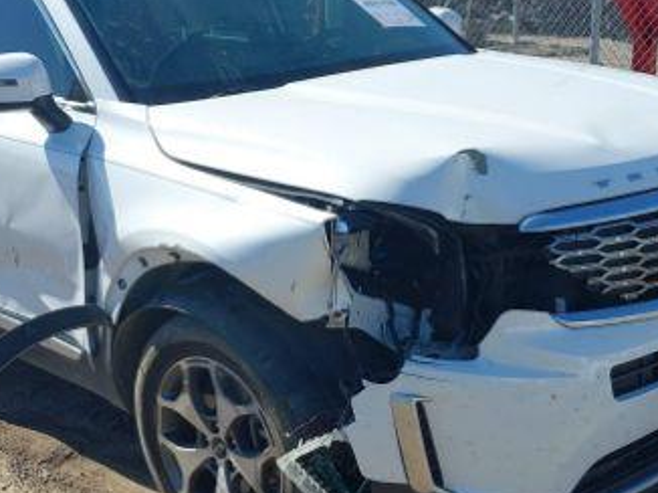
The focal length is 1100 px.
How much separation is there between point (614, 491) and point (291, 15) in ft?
7.20

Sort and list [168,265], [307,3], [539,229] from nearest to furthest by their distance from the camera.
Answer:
[539,229] → [168,265] → [307,3]

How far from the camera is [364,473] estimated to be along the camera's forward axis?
9.14ft

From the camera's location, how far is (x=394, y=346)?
273 centimetres

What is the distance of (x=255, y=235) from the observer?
2.84m

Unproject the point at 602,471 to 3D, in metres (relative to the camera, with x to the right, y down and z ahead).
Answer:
(0.70, 0.57, 2.79)

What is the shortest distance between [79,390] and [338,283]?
2360 mm

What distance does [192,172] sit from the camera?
315 centimetres

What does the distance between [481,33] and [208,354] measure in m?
15.1

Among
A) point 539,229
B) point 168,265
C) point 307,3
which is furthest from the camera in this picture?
point 307,3

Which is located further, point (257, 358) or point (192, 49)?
point (192, 49)

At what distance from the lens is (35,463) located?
4138 millimetres

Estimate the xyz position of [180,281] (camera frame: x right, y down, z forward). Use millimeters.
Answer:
(-434, 103, 3203)

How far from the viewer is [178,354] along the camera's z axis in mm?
3242

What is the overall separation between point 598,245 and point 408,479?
75cm

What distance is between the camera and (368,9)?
440 centimetres

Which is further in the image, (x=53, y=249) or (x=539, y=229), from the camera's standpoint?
(x=53, y=249)

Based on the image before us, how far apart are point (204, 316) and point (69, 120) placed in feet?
3.03

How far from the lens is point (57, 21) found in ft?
12.0

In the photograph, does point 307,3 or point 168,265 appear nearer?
point 168,265

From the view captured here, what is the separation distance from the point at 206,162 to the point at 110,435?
165 centimetres

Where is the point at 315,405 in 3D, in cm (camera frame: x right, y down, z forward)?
(-3, 42, 288)

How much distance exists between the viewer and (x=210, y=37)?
3.82 meters
